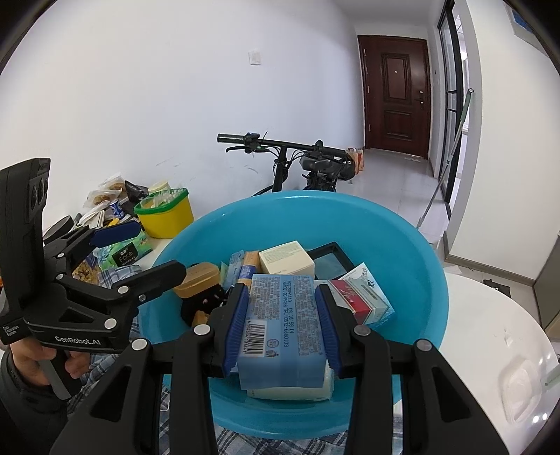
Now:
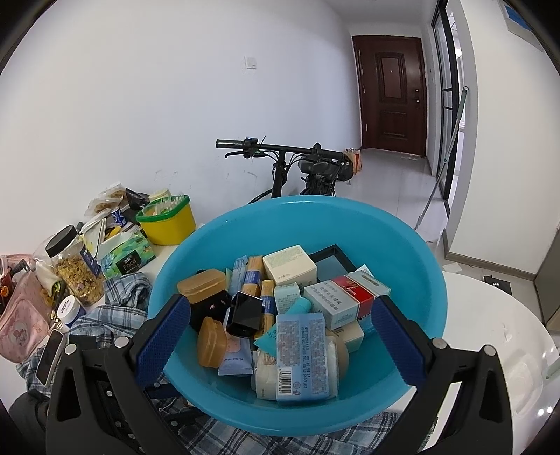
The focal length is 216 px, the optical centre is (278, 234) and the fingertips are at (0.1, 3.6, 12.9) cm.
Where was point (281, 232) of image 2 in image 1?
[280, 227]
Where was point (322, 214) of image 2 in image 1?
[323, 210]
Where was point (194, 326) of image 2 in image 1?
[185, 319]
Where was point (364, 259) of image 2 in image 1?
[363, 257]
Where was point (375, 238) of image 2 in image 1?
[375, 235]
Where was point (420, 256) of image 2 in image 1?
[422, 255]
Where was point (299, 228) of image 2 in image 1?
[298, 223]
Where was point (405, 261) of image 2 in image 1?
[406, 261]
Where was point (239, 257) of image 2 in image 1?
[236, 251]
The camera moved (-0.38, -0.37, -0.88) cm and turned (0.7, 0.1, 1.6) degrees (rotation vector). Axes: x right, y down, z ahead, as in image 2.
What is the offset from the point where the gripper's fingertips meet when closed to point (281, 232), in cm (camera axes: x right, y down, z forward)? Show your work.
Match in image 1: (280, 227)
Lens distortion: small
Without the rotation = (280, 227) rotated by (-0.7, -0.1, -1.6) degrees = (279, 230)
Shift in x = 279 - 281 = -2 px, too small to triangulate
Depth by eye ≈ 37.4 cm
Right of the camera = (x - centre x) · depth / focal length = (281 - 278) · 37.4 / 216 = 0.5 cm
Down from the camera = (y - centre y) · depth / focal length = (232 - 234) · 37.4 / 216 = -0.3 cm
Offset = (right, down, depth) - fingertips = (0.5, -0.3, 37.4) - (0.1, 3.6, 12.9) = (0.4, -3.9, 24.5) cm
Would the fingertips close on that exact spot? no
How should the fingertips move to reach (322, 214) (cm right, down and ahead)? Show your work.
Match in image 1: (323, 210)
Lens distortion: small
Without the rotation = (323, 210) rotated by (-0.7, -0.1, -1.6) degrees = (322, 211)
Shift in y = 211 - 214 = -3 px, too small to triangulate
Depth by eye ≈ 35.8 cm
Right of the camera ≈ 7.5 cm
Down from the camera ≈ -3.3 cm
Offset = (right, down, depth) - fingertips = (7.5, -3.3, 35.8) - (0.1, 3.6, 12.9) = (7.4, -6.9, 22.9) cm
Would the fingertips close on that exact spot? no
